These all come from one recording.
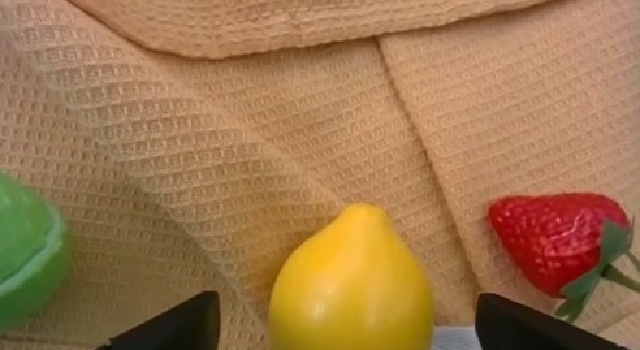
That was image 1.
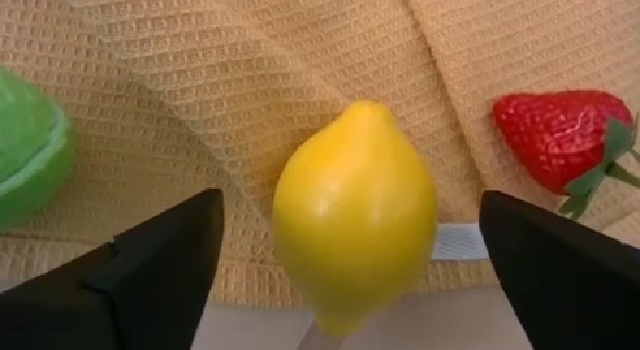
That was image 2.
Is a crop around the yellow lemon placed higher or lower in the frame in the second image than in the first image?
Higher

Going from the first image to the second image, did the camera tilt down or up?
Down

